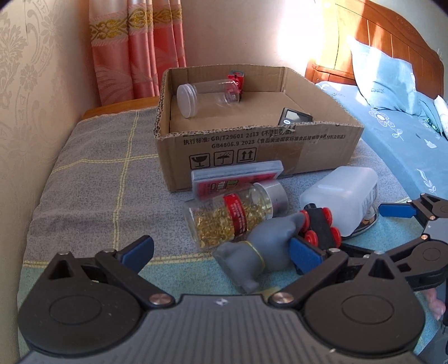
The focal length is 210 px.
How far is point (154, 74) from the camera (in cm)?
47.9
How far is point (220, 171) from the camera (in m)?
0.186
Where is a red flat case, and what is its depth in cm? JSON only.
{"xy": [235, 179], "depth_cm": 18.9}
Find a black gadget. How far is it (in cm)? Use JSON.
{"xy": [295, 118], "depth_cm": 30.1}
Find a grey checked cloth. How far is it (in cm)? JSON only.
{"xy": [98, 182], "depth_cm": 23.1}
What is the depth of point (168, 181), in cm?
21.4
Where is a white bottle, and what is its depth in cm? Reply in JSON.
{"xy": [342, 196], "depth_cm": 16.0}
